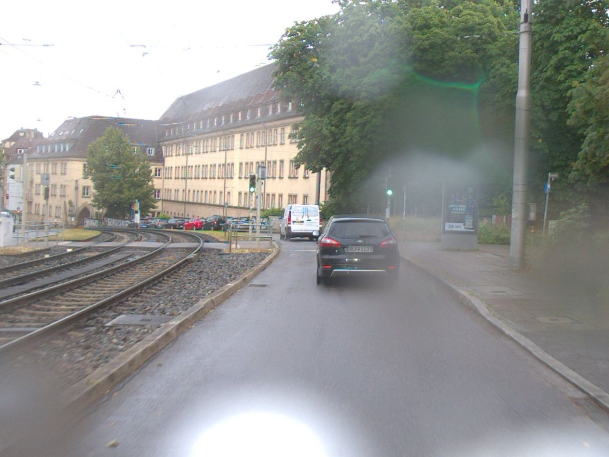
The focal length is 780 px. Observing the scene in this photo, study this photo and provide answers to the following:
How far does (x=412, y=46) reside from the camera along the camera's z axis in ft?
168

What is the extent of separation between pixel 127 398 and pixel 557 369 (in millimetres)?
4093

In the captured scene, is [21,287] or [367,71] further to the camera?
[367,71]

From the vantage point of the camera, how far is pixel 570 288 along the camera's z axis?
14658 millimetres

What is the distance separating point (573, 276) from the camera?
637 inches

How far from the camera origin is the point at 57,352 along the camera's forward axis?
853 cm

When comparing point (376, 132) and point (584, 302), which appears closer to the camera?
point (584, 302)

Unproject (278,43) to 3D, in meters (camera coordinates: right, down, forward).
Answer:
(-1.97, -13.34, 58.93)

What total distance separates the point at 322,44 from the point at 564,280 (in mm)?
45382

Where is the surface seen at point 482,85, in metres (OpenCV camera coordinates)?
(9.88, -7.58, 42.67)

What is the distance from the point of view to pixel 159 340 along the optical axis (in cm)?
855

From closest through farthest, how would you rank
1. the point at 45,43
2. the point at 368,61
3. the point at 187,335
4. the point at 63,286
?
the point at 187,335
the point at 63,286
the point at 45,43
the point at 368,61

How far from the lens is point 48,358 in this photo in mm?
8127

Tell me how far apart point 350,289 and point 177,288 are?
339cm

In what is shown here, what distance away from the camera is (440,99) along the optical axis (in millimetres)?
51911

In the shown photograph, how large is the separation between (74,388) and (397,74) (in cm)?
4632

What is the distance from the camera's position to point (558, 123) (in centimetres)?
4384

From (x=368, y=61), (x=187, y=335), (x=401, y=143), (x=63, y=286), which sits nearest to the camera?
(x=187, y=335)

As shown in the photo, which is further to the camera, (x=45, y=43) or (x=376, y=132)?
(x=376, y=132)

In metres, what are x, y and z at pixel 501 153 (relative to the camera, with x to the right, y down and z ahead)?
(11.42, -4.16, 44.51)

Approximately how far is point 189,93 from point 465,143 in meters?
19.4

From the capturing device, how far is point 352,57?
56673 mm

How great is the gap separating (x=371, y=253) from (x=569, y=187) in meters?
28.8
